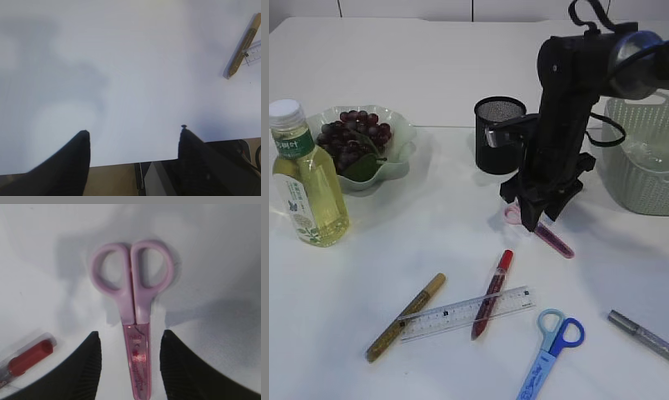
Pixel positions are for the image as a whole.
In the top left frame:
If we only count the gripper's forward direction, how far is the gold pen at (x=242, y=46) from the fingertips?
25.9 cm.
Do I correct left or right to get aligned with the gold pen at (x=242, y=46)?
Right.
